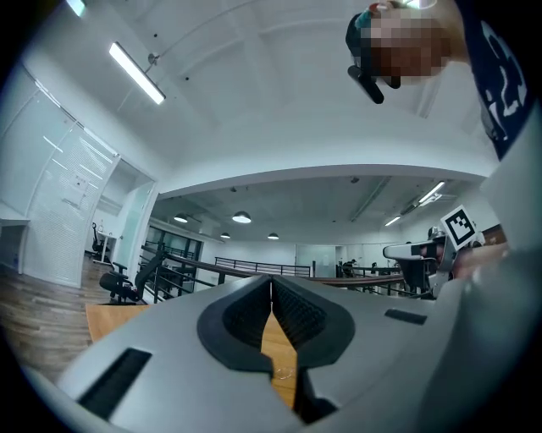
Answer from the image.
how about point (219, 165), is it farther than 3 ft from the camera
Yes
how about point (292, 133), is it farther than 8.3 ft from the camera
No
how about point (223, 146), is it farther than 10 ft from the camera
No
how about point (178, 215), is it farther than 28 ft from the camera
No
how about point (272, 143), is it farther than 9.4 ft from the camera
No
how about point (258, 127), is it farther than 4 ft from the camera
Yes
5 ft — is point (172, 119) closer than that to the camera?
No
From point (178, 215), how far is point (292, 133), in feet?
14.9
